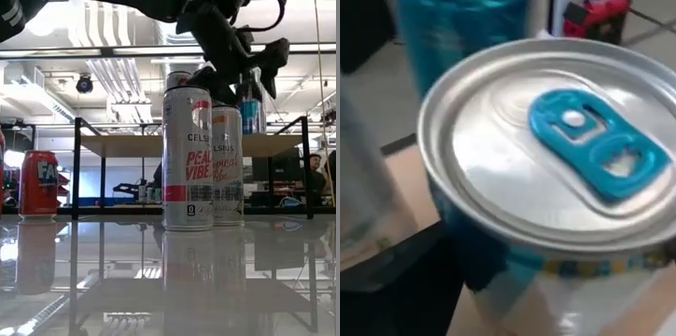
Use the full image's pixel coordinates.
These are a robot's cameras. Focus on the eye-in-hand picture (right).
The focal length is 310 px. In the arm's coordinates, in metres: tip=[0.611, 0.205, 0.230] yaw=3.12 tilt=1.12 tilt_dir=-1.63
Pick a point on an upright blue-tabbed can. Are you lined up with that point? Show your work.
Upright blue-tabbed can: at (572, 176)
Going straight down, the gripper lands at: (572, 222)
Error right in the image ≈ -0.007 m
Error up in the image ≈ -0.014 m, after correcting for the viewing angle (in raw pixels, the point is above the landing spot)
Image right, in the arm's axes = (cos(yaw), sin(yaw)) = (cos(3.12), sin(3.12)) = (-1.000, 0.022)
Image up, in the arm's axes = (-sin(yaw), cos(yaw)) = (-0.022, -1.000)
Move = error right · image right + error up · image up = -0.007 · (-1.000, 0.022) + (-0.014) · (-0.022, -1.000) = (0.007, 0.014) m
Goal = tip + move = (0.611, 0.205) + (0.007, 0.014) = (0.618, 0.219) m
Distance to move = √(0.007² + 0.014²) = 0.016 m
Lined up (within 0.02 m)? 0.016 < 0.02, so yes
